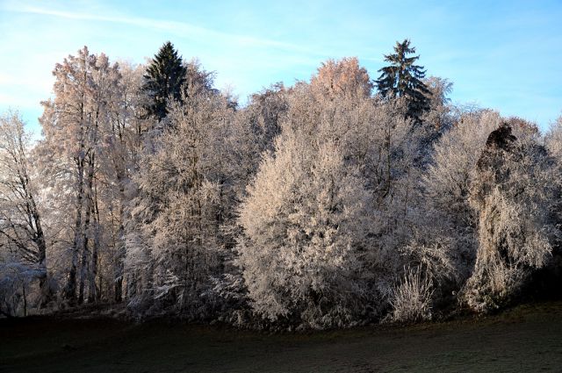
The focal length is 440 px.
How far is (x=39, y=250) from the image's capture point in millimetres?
28203

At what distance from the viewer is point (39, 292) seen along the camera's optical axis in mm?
28922

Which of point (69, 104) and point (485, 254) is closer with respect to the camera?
point (485, 254)

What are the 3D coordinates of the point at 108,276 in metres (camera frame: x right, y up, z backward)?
(-12.50, -6.49, -31.92)

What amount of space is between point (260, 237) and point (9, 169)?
63.5ft

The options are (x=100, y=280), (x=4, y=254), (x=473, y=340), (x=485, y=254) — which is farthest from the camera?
(x=100, y=280)

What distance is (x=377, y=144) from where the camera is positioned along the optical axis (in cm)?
2733

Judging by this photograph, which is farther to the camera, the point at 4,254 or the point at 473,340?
the point at 4,254

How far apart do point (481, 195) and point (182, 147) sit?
51.6ft

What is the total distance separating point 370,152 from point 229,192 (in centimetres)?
899

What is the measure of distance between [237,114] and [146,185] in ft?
26.7

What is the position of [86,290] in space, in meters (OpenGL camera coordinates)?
(-15.61, -8.32, -35.38)

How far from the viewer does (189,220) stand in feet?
79.2

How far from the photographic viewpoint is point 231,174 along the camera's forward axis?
86.2 feet

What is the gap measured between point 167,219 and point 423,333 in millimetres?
14582

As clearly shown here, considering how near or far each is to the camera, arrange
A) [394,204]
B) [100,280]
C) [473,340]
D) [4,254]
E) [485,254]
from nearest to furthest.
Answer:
[473,340] < [485,254] < [394,204] < [4,254] < [100,280]

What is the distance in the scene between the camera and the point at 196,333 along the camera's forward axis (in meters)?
20.9

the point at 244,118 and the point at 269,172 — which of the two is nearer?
the point at 269,172

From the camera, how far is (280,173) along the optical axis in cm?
2072

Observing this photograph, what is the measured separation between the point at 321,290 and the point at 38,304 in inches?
833

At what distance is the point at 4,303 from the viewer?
2788cm

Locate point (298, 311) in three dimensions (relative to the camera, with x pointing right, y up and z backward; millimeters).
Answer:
(800, -5822, -20578)

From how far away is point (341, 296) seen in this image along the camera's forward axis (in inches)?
764
